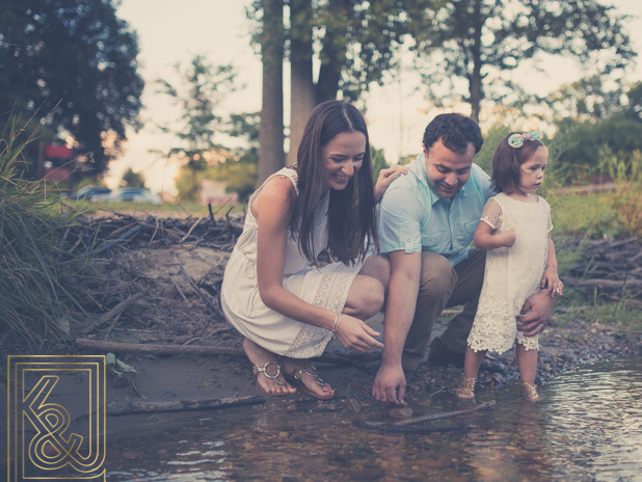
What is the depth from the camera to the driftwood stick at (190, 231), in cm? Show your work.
Opposite edges: (202, 216), (180, 242)
Actual span across the view: about 24.8 cm
Span in the image = sqrt((202 - 180)^2 + (242 - 216)^2) = 34 px
Focal length: about 510 px
Depth = focal length * actual span / span in the image = 510 * 24.8 / 34 = 372.0 cm
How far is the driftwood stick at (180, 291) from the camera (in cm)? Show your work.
Opposite edges: (170, 276), (190, 306)
Actual span across the view: about 22.1 cm
Span in the image = sqrt((190 - 170)^2 + (306 - 276)^2) = 36 px
Depth = focal length * actual span / span in the image = 510 * 22.1 / 36 = 313.1 cm
